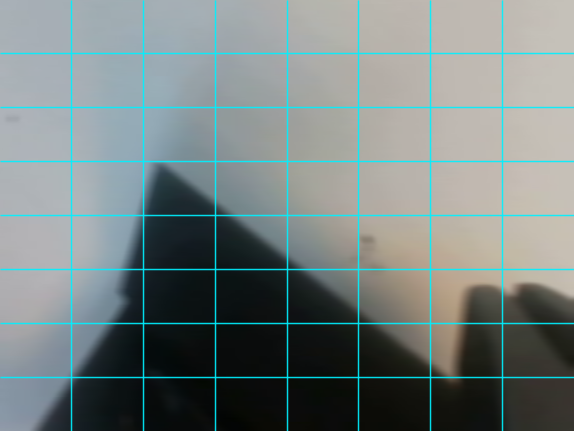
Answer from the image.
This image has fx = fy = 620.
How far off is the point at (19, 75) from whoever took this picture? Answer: The camera sees the point at (19, 75) at a depth of 333 mm.
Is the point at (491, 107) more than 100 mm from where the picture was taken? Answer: yep
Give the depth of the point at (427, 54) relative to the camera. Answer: The range from the camera to the point at (427, 54) is 292 mm.
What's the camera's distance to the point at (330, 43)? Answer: The point at (330, 43) sits 300 mm from the camera.
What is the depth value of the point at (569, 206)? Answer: From the viewpoint of this photo, the point at (569, 206) is 273 mm away.
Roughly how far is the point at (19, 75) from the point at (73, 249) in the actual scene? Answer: Measured in 3D, the distance from the point at (19, 75) to the point at (73, 249) is 100 mm.
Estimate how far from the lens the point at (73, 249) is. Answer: The z-distance from the camera to the point at (73, 249) is 314 mm.
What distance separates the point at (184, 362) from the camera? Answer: In this image, the depth of the point at (184, 362) is roughly 273 mm.
